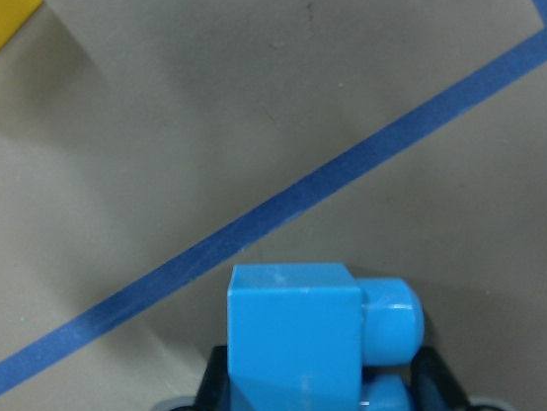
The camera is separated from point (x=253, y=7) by 0.148 m.
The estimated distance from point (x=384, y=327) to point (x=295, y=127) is 0.070 m.
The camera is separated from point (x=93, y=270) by 0.157 m.
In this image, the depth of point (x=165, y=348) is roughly 0.160 m.
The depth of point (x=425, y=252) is 0.158 m.
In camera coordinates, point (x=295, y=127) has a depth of 0.152 m.
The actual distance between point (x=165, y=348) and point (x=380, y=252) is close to 0.082 m.
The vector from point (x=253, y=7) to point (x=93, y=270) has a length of 0.102 m.
